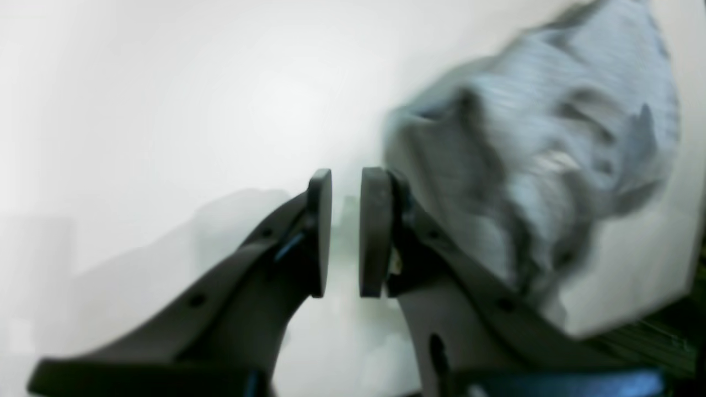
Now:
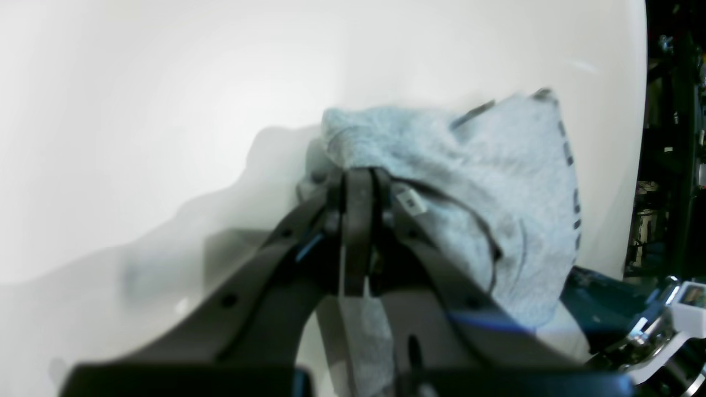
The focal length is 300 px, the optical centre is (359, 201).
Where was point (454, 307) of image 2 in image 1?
on the gripper
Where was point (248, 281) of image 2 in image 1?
on the gripper
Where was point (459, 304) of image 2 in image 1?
on the gripper
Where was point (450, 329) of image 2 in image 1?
on the gripper
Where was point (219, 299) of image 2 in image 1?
on the gripper
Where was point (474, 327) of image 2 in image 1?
on the gripper
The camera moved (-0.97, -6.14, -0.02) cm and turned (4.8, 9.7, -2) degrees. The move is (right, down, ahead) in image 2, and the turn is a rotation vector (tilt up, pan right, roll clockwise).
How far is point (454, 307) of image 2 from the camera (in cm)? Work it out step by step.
In image 1: it moves with the camera, so can't triangulate
Depth ≈ 6.2 cm
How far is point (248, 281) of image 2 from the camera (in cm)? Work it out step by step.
In image 1: it moves with the camera, so can't triangulate
Depth ≈ 6.8 cm
